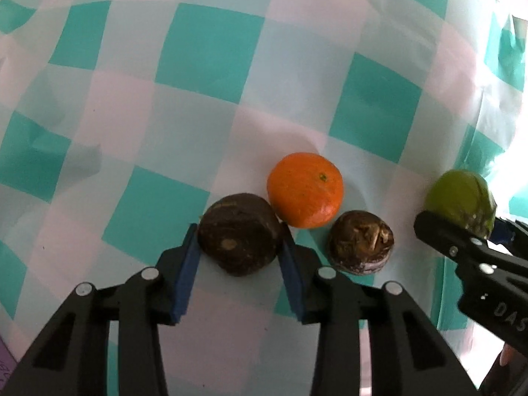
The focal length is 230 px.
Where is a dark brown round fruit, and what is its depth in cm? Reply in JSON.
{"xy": [240, 239], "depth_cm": 9.9}
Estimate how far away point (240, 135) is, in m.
0.115
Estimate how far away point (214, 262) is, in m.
0.115
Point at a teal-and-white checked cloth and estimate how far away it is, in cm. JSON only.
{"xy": [210, 52], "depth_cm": 10.1}
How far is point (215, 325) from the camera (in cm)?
9.9
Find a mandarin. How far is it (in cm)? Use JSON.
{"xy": [304, 190], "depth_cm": 10.2}
